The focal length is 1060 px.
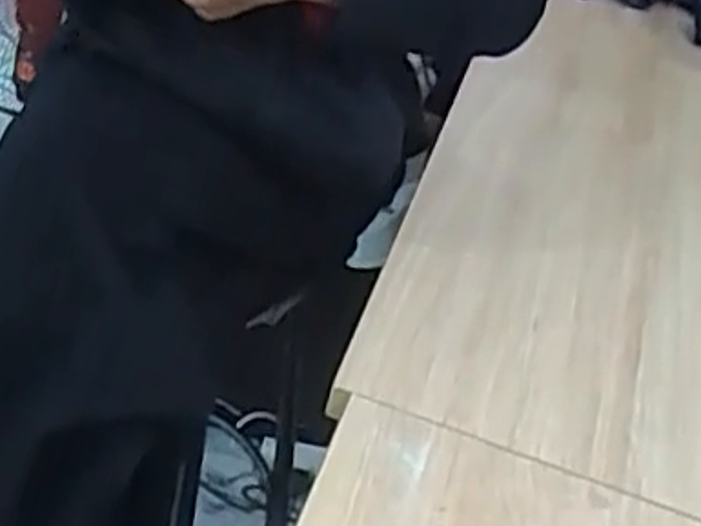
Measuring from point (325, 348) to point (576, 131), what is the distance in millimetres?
607

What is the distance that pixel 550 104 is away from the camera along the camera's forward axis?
97.7cm

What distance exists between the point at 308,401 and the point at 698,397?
0.88 metres

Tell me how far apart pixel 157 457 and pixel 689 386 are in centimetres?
34.5

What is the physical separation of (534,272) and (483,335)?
0.271ft

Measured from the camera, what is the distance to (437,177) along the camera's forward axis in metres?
0.84

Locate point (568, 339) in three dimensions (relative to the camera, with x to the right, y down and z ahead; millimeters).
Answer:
(147, 50, 738)

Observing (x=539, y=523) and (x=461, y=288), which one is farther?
(x=461, y=288)

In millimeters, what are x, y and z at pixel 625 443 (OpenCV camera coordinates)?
(165, 108, 668)

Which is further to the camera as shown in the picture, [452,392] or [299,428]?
[299,428]

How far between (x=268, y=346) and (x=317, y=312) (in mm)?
102

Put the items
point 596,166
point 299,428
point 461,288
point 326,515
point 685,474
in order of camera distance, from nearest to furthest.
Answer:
point 326,515 < point 685,474 < point 461,288 < point 596,166 < point 299,428

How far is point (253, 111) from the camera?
2.412 feet

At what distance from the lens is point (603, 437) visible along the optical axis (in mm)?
668

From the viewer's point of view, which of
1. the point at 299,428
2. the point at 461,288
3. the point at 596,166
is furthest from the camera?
the point at 299,428

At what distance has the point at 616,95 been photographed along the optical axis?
101.7 centimetres

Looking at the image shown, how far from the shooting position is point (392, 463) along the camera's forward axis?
0.61m

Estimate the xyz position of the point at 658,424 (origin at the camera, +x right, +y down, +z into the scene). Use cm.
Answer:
(18.9, 9.9, 68.4)

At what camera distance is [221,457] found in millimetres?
1542

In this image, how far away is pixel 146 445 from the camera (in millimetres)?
688

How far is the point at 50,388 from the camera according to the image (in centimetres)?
69.8

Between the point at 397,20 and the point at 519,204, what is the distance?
18.4 cm
